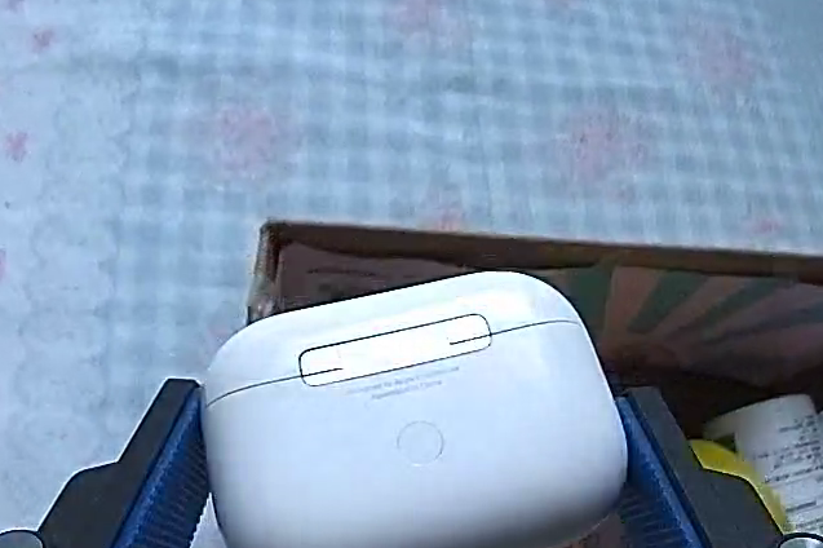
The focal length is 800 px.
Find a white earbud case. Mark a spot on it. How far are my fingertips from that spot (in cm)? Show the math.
Where the fingertips would meet: at (412, 403), depth: about 13.1 cm
White earbud case: at (410, 436), depth: about 9.2 cm
Ahead = object depth - fingertip depth = 9.2 - 13.1 = -3.9 cm
Right of the fingertips: about 0.0 cm
Down from the fingertips: about -0.6 cm
Total distance = sqrt(ahead^2 + right^2 + down^2) = sqrt((-3.9)^2 + 0.0^2 + (-0.6)^2) = 3.9 cm
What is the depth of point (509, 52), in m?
0.401
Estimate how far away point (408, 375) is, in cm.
9.7
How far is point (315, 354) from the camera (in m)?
0.100
